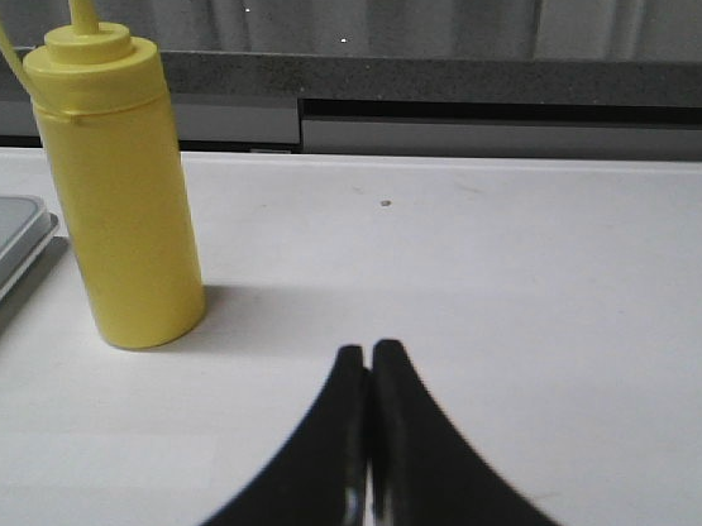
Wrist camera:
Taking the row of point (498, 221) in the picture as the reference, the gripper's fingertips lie below it.
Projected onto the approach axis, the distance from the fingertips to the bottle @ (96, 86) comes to 18 centimetres.
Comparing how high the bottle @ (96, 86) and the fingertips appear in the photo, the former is higher.
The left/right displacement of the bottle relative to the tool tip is 12 centimetres left.
